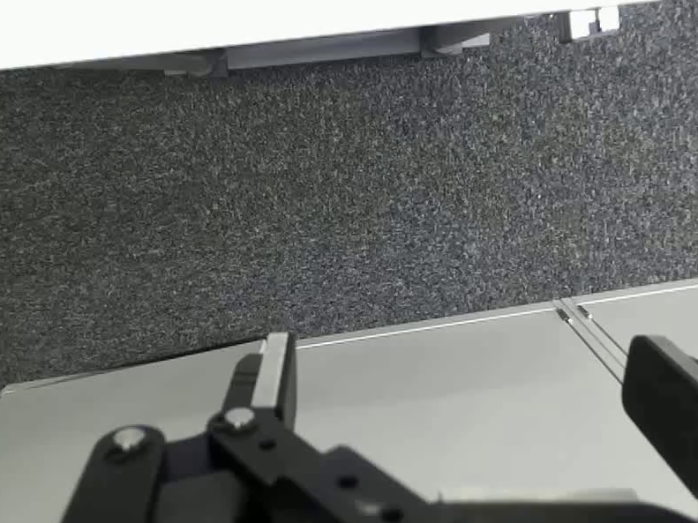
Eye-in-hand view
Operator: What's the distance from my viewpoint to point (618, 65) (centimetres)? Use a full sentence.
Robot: In this image, the depth of point (618, 65) is roughly 118.6 cm.
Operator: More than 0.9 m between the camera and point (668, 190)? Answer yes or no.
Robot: yes
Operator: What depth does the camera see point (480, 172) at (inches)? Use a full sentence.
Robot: Point (480, 172) appears at a camera distance of 49.0 in.
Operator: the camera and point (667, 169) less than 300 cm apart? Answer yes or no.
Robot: yes
